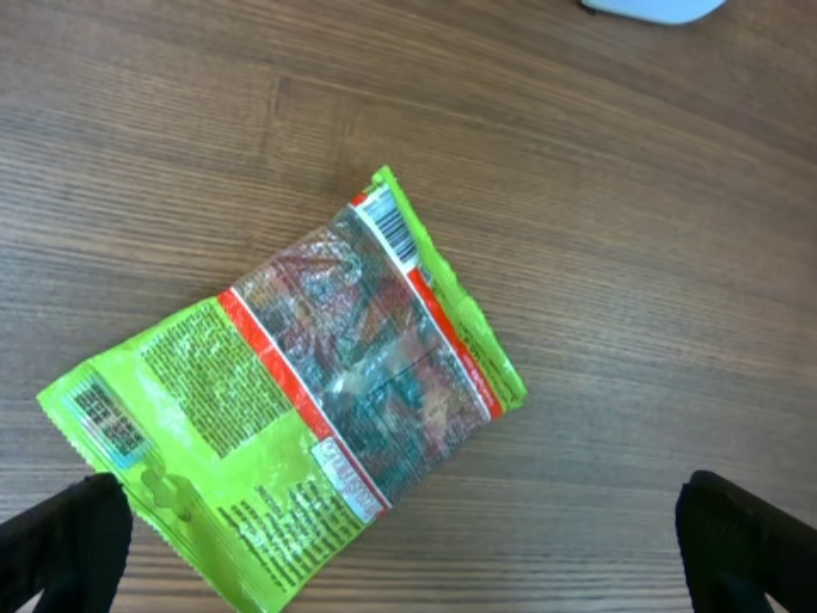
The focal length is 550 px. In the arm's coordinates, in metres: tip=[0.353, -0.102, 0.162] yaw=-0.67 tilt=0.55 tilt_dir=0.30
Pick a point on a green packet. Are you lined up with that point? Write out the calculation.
Green packet: pixel (286, 392)
Where the gripper would land: (286, 377)
Error right in the image ≈ 0.001 m
Error up in the image ≈ -0.007 m
Image right, in the arm's axes = (cos(yaw), sin(yaw)) = (cos(-0.67), sin(-0.67)) = (0.784, -0.621)
Image up, in the arm's axes = (-sin(yaw), cos(yaw)) = (0.621, 0.784)
Move = error right × image right + error up × image up = 0.001 × (0.784, -0.621) + (-0.007) × (0.621, 0.784) = (-0.004, -0.006) m
New position = tip + move = (0.353, -0.102) + (-0.004, -0.006) = (0.349, -0.108) m
Distance to move = √((-0.004)² + (-0.006)²) = 0.007 m
Lined up (within 0.02 m)? 0.007 < 0.02, so yes
